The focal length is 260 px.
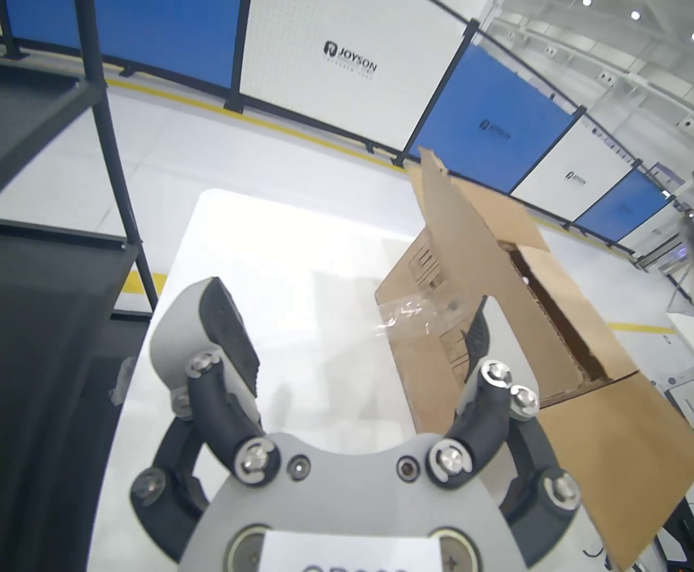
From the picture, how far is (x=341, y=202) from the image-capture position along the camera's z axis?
5.696 ft

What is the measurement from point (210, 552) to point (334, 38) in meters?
2.410

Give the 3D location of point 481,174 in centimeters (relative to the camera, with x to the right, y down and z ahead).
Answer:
(135.3, -117.8, 269.0)

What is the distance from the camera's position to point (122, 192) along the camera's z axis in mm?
479

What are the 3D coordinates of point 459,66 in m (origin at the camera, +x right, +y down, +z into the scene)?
(0.813, -1.690, 1.895)

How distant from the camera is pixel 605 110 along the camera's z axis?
9.315 feet

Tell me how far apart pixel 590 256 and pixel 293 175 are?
3763mm

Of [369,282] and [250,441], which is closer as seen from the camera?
[250,441]

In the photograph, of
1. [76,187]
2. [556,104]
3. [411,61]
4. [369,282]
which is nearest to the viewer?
[369,282]

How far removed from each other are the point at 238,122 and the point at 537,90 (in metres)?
2.458

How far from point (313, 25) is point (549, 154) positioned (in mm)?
2489

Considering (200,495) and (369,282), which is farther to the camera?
(369,282)

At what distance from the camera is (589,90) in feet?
9.311

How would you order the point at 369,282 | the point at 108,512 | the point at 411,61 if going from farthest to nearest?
the point at 411,61 > the point at 369,282 > the point at 108,512

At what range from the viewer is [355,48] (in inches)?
68.77

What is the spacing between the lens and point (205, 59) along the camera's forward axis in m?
1.689

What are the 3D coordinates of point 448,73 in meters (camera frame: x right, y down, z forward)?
(0.734, -1.658, 1.928)

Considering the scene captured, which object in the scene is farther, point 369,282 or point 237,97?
point 237,97

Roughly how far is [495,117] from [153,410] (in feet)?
9.667

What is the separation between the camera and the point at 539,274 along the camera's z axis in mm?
386

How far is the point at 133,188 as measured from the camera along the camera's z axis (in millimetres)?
1156

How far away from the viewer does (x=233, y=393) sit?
7.7 cm

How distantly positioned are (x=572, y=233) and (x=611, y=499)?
4.337 metres
